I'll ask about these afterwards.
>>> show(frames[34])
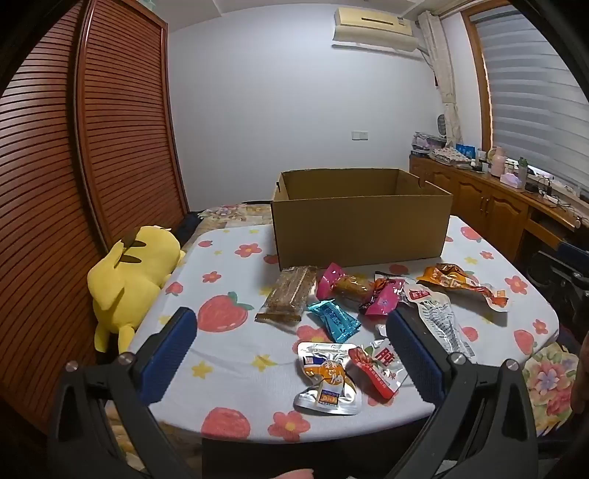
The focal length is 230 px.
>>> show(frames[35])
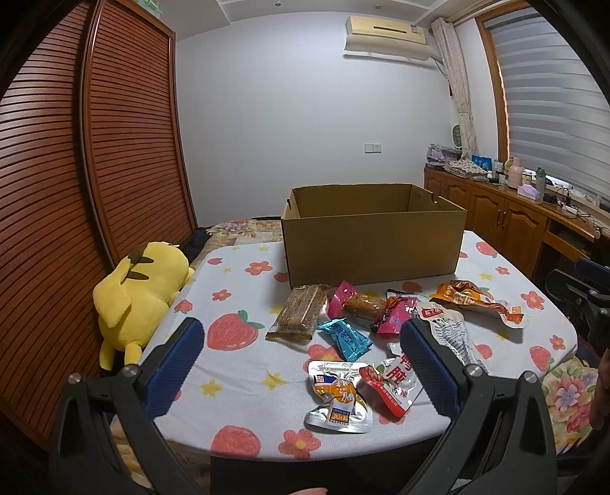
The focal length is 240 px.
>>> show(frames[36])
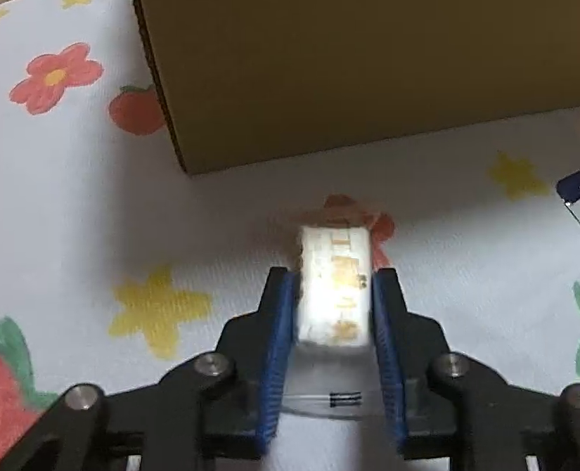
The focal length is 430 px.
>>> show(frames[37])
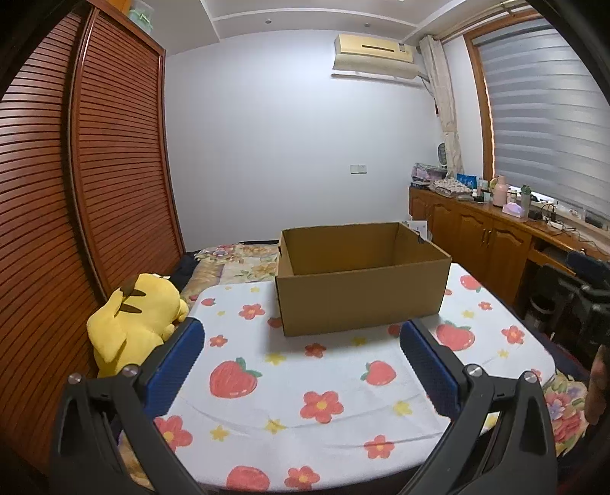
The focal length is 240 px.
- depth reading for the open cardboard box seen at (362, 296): 363 mm
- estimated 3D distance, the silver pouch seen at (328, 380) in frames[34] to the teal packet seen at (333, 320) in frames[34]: 83 mm
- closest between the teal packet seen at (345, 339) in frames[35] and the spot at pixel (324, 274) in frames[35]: The teal packet seen at (345, 339) in frames[35]
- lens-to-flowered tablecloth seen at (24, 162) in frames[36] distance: 162 mm
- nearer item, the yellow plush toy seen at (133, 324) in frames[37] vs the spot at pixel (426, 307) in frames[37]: The spot at pixel (426, 307) in frames[37]
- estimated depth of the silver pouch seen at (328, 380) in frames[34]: 182 mm
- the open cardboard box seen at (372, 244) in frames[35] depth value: 341 mm
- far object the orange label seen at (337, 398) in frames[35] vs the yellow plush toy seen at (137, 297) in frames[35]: The yellow plush toy
